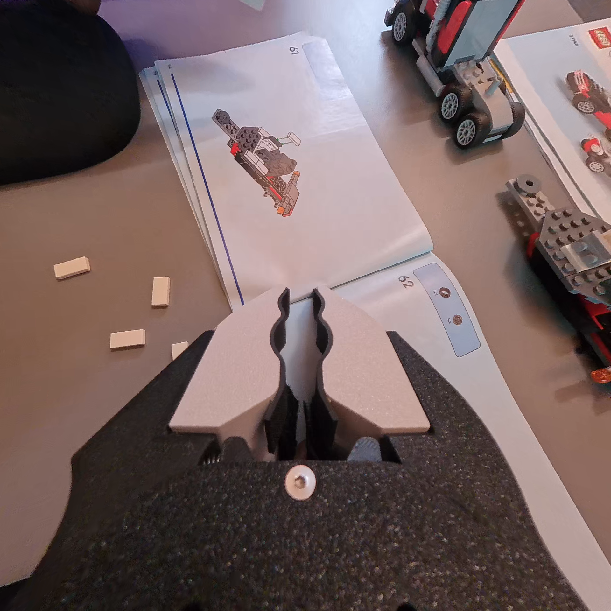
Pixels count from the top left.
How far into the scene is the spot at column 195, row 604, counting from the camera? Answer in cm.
about 3.7 centimetres
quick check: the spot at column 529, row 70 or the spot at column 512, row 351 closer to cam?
the spot at column 512, row 351
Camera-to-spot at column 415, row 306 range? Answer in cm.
about 15.1 centimetres
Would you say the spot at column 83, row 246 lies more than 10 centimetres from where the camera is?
yep
